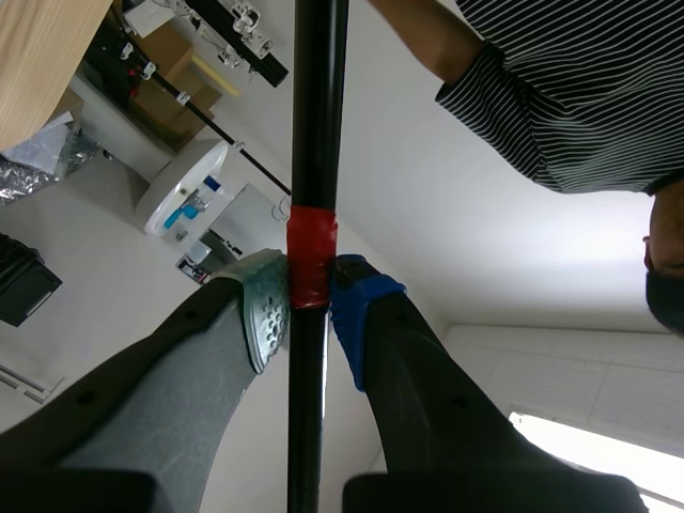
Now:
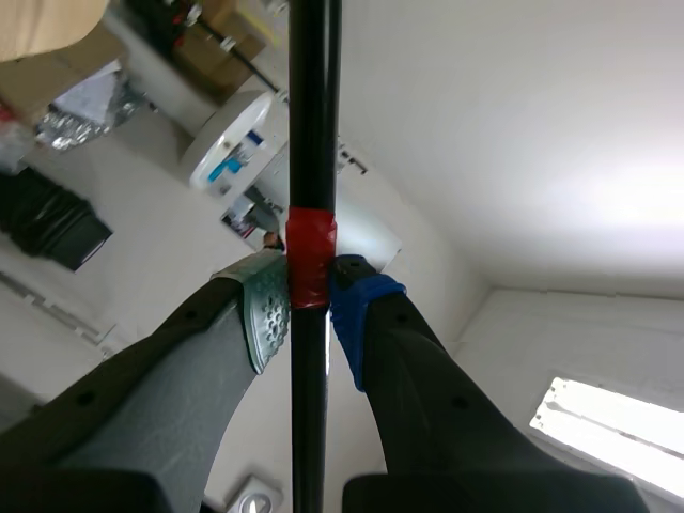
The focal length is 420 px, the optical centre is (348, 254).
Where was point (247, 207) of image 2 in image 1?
[204, 253]
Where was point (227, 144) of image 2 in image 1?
[183, 191]
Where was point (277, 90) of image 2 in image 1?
[232, 142]
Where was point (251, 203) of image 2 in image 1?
[208, 249]
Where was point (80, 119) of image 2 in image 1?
[29, 169]
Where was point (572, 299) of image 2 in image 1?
[524, 334]
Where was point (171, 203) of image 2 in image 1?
[125, 250]
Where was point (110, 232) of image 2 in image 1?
[58, 283]
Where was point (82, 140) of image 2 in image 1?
[31, 190]
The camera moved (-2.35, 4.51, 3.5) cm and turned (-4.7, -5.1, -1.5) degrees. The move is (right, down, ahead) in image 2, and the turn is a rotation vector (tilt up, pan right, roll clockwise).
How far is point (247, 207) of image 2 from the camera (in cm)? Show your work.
In image 1: (204, 253)
Lens distortion: small
With the camera's turn undone = (204, 253) rotated by (4.7, 5.1, 1.5) degrees = (245, 216)
Disparity in y = 216 - 207 = 9 px, too small to triangulate
Depth by eye ≈ 236.8 cm
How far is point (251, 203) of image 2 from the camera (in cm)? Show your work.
In image 1: (208, 249)
Lens distortion: small
With the camera's turn undone = (208, 249) rotated by (4.7, 5.1, 1.5) degrees = (249, 212)
Disparity in y = 212 - 203 = 9 px, too small to triangulate
Depth by eye ≈ 237.9 cm
